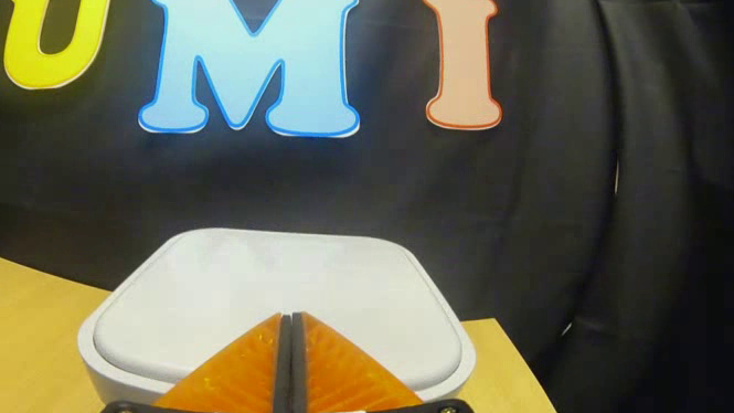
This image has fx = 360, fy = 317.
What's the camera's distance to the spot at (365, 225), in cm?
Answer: approx. 59.6 centimeters
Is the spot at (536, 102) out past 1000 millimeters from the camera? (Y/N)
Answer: N
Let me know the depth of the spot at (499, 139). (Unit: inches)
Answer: approx. 24.5 inches
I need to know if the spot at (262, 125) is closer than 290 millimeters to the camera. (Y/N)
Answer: N
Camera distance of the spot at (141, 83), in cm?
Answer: approx. 44.3 centimeters
